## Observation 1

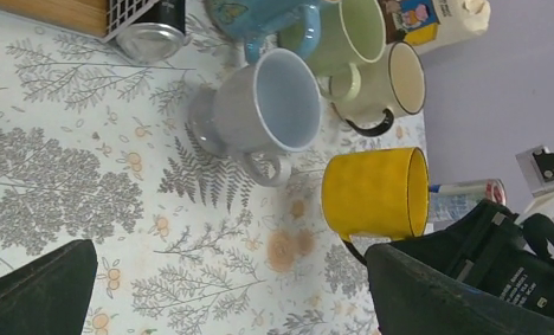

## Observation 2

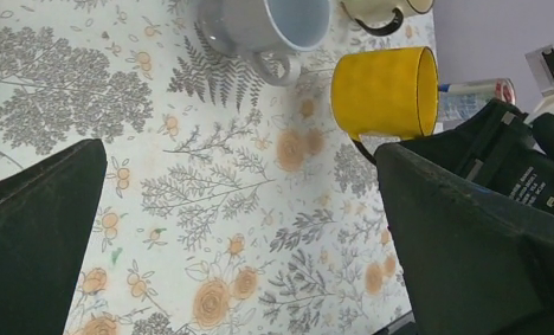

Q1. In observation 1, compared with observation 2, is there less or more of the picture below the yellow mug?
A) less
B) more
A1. A

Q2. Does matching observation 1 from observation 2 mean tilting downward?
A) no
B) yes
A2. A

